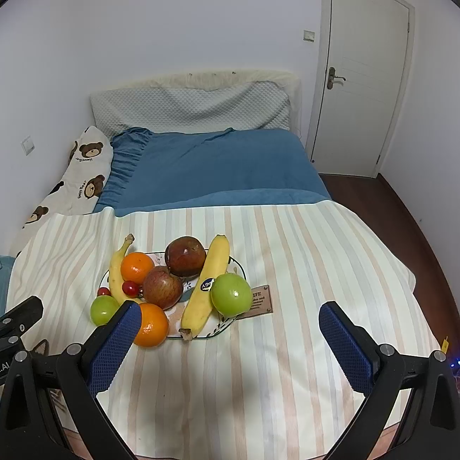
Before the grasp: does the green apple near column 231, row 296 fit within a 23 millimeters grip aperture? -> nope
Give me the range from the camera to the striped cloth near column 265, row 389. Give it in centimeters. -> It's about 22.5 centimeters away.
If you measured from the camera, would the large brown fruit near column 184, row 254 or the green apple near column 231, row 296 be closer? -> The green apple, I think.
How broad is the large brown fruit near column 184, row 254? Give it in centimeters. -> Around 6.2 centimeters, I'd say.
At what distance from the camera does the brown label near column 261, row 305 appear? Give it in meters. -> It's 0.299 meters away.
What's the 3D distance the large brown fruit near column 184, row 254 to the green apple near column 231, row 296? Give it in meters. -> ~0.096 meters
